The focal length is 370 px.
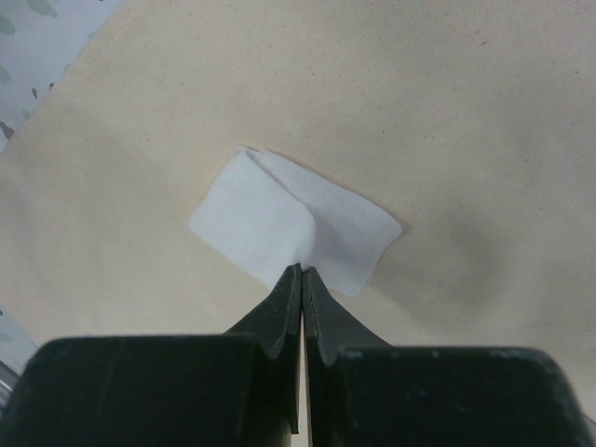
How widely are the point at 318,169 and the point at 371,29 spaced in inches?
2.04

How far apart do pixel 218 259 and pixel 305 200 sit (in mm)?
63

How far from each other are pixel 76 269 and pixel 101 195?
0.235 feet

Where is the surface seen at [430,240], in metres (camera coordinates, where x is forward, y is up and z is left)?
(0.142, -0.004, -0.049)

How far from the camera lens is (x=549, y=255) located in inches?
5.07

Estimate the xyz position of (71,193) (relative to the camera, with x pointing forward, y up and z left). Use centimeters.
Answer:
(20.4, 2.0, 13.2)

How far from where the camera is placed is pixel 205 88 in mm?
146

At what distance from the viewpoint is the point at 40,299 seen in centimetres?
27.2

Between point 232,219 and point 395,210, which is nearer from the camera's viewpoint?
point 395,210

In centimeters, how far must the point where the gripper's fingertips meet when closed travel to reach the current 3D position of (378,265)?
3.3

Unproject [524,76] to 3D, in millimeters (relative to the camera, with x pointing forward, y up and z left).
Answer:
(107, 45, -65)

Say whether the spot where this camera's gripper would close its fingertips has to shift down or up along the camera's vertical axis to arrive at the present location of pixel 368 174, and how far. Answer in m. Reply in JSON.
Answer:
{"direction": "up", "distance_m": 0.039}

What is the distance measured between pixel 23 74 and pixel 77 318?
16.7 cm

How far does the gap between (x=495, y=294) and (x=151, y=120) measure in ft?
0.533

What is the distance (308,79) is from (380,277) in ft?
0.281

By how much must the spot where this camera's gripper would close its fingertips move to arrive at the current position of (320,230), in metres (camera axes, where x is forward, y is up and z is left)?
(0.008, 0.017, -0.008)

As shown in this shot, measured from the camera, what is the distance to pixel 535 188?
120 millimetres

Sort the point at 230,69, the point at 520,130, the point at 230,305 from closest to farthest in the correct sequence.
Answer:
the point at 520,130
the point at 230,69
the point at 230,305

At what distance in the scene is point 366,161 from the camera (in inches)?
5.38

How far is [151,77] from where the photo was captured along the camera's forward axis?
15.2 centimetres

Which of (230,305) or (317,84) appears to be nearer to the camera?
(317,84)

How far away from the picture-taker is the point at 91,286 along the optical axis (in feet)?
0.787

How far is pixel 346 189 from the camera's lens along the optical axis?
0.144 metres

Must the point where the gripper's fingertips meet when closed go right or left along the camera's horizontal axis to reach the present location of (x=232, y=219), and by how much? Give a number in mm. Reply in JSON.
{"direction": "left", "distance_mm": 33}

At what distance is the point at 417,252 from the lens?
0.481ft

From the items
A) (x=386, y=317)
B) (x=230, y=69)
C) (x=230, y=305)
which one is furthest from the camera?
(x=230, y=305)
